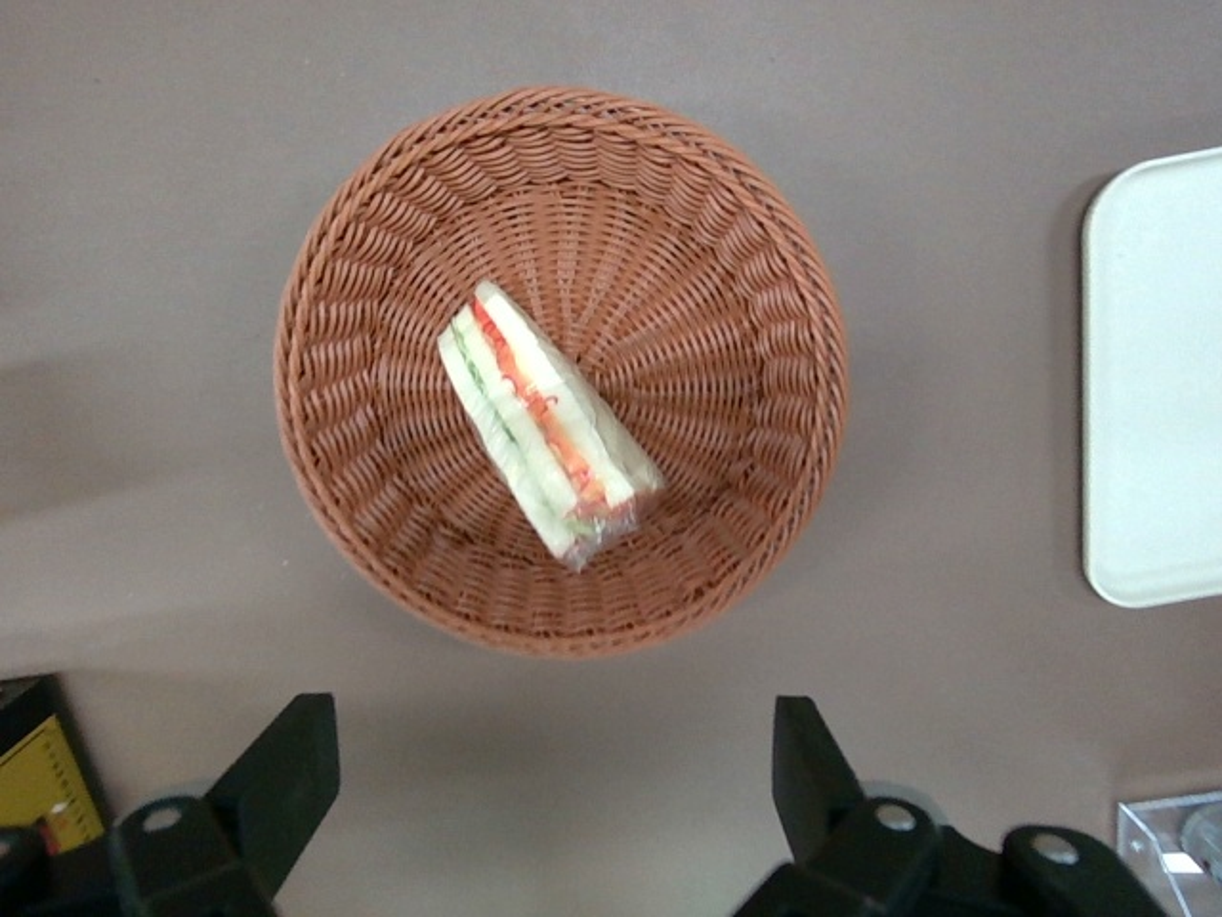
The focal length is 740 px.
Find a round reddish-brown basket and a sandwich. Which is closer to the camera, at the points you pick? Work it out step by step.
Round reddish-brown basket: pixel (361, 251), depth ≈ 37.0 cm
Sandwich: pixel (545, 425), depth ≈ 33.6 cm
Compare the depths: 33.6 < 37.0
Closer to the camera: sandwich
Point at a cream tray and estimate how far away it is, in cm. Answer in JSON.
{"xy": [1158, 383], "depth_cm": 43.1}
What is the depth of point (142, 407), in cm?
43.0
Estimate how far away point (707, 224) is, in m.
0.380
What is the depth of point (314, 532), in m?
0.452
